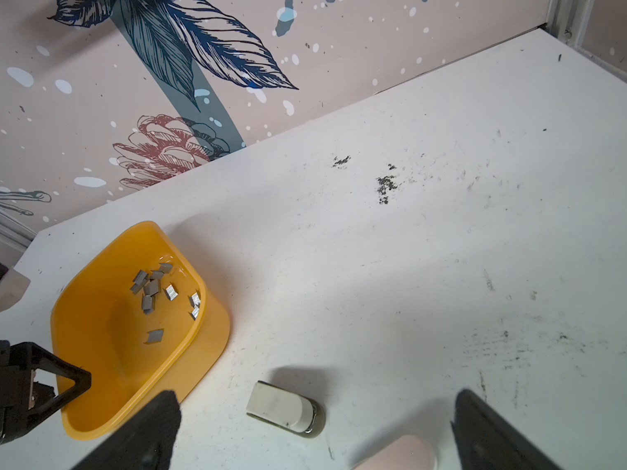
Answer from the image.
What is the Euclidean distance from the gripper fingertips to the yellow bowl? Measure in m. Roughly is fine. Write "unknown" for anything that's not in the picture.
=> About 0.21 m.
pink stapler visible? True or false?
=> True.
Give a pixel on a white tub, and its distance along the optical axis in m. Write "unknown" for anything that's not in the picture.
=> unknown
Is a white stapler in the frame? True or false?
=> True.
